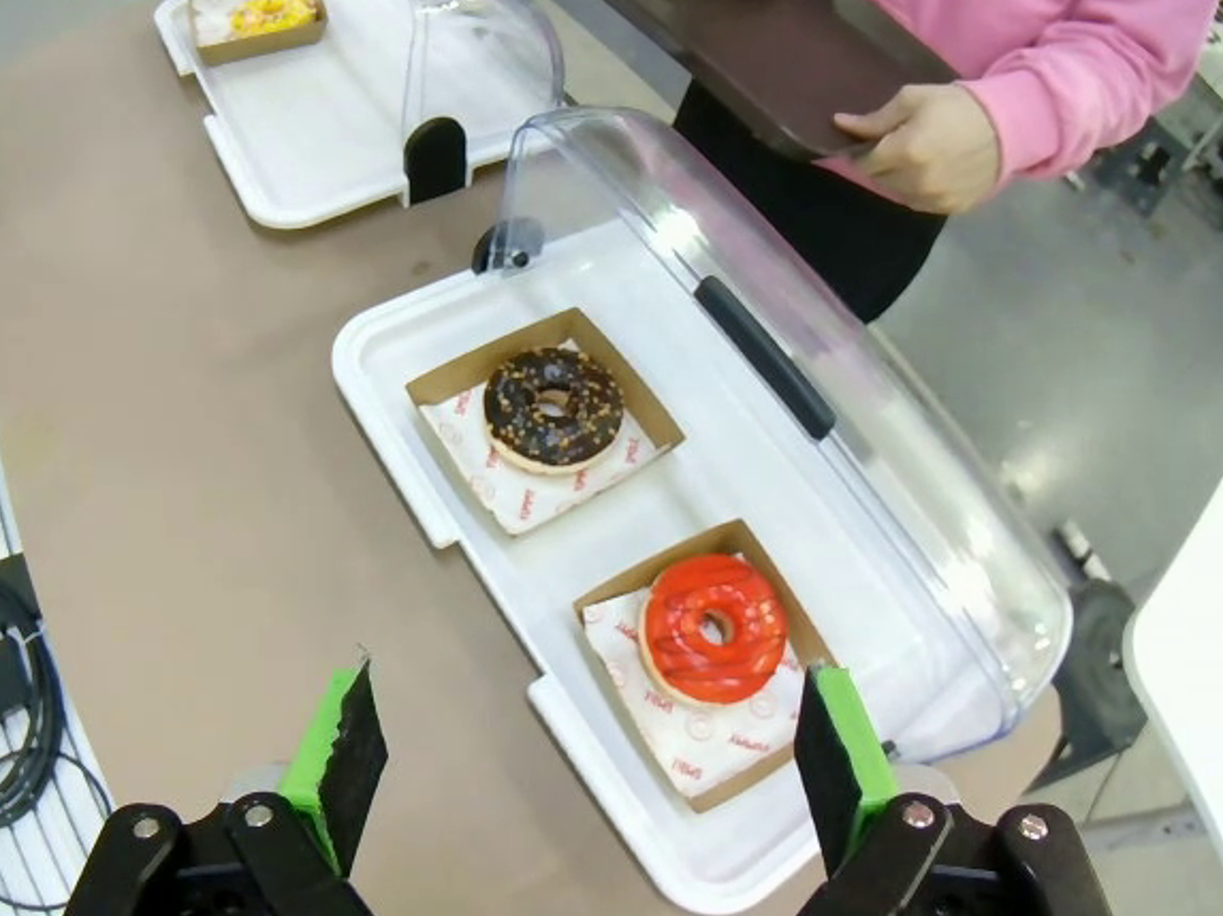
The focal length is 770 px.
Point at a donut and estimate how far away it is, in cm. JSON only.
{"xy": [707, 592], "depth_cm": 45.5}
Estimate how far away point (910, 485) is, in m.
0.336
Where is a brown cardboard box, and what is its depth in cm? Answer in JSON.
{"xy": [731, 539], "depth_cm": 48.6}
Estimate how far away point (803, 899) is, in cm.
41.1
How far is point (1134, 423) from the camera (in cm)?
194.6
